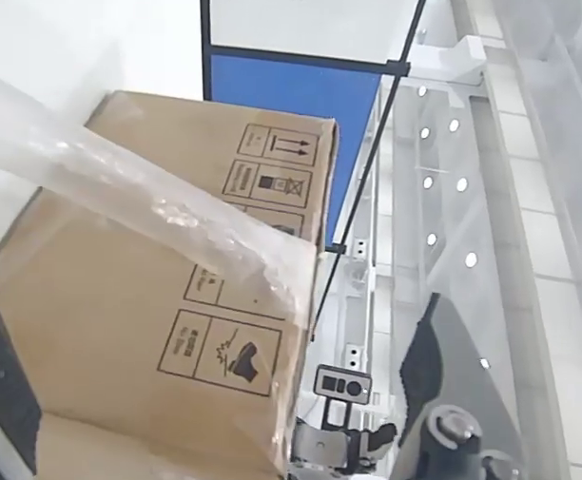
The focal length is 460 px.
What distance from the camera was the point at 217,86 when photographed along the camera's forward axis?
2.705 m

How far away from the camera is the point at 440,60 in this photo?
23.234 feet

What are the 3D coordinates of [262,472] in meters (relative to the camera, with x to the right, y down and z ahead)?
(-0.010, 0.090, 0.170)

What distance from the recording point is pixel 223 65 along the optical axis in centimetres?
260.8

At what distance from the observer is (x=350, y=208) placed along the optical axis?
330.1 cm

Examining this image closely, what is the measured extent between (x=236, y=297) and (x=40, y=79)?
0.534ft

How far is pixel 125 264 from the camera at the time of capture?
21.5cm

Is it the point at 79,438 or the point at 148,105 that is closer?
the point at 79,438

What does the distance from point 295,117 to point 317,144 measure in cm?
3.1

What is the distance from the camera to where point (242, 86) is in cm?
269.1

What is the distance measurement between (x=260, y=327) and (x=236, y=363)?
0.069 feet

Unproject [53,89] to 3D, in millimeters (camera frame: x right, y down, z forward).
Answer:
(-136, -89, 249)

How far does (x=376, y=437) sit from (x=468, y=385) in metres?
0.387

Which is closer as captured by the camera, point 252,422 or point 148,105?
point 252,422

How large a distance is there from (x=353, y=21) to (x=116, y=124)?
2.341 meters

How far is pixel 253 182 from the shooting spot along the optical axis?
26.7cm

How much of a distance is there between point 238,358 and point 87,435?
0.070m

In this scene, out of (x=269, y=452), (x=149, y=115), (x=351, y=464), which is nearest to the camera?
(x=269, y=452)

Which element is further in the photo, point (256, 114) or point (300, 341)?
point (256, 114)

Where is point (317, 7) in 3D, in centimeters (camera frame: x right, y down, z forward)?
(11.8, -113.1, 233.7)

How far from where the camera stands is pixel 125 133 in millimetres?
289

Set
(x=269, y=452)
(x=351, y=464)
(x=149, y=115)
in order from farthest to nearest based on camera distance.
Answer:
1. (x=351, y=464)
2. (x=149, y=115)
3. (x=269, y=452)

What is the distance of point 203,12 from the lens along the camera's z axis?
94.54 inches
